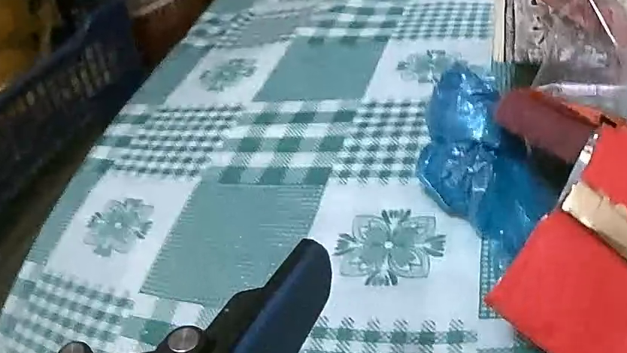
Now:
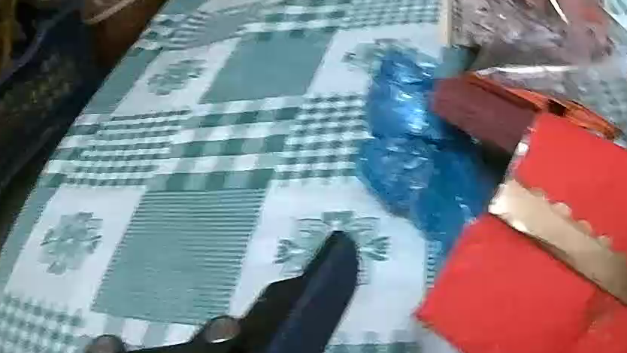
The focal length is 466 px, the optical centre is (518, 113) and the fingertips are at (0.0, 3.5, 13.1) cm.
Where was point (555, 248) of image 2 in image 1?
[615, 243]
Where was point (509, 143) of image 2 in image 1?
[566, 152]
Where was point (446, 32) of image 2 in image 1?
[500, 48]
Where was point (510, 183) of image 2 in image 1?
[578, 183]
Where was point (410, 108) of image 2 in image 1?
[473, 116]
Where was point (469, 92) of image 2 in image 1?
[530, 106]
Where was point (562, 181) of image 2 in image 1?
[622, 184]
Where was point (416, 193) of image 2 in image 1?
[476, 194]
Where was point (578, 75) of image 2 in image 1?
[626, 94]
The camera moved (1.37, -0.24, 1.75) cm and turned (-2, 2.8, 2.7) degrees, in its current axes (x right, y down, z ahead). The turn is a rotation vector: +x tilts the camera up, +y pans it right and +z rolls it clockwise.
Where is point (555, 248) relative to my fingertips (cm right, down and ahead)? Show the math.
Match in image 1: (615, 243)
Lens distortion: too large to triangulate
Estimated depth ≈ 11.3 cm
Right of the camera = (x − centre x) × depth ÷ focal length = (555 − 518) × 11.3 ÷ 466 = 0.9 cm
Down from the camera = (y − centre y) × depth ÷ focal length = (248 − 113) × 11.3 ÷ 466 = 3.3 cm
From the fingertips = (right, down, depth) − fingertips = (0.9, 3.3, 11.3) − (0.0, 3.5, 13.1) = (0.9, -0.2, -1.8) cm
Between the fingers? yes
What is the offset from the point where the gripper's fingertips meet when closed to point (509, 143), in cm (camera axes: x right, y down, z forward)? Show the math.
Match in image 1: (566, 152)
Lens distortion: small
With the camera's turn undone = (566, 152) rotated by (2, -2.8, -2.7) degrees = (544, 134)
Disparity in x = 544 − 509 = 35 px
Pixels from centre = 544 − 518 = 26 px
Depth = (focal length × move right − pixels from centre × move ahead) ÷ disparity = (466 × 1.37 − 26 × 1.75) ÷ 35 = (638.42 − 45.5) ÷ 35 = 592.92 ÷ 35 = 16.9 cm
Right of the camera = (x − centre x) × depth ÷ focal length = (509 − 518) × 16.9 ÷ 466 = -0.3 cm
Down from the camera = (y − centre y) × depth ÷ focal length = (143 − 113) × 16.9 ÷ 466 = 1.1 cm
From the fingertips = (right, down, depth) − fingertips = (-0.3, 1.1, 16.9) − (0.0, 3.5, 13.1) = (-0.3, -2.4, 3.8) cm
Between the fingers? no
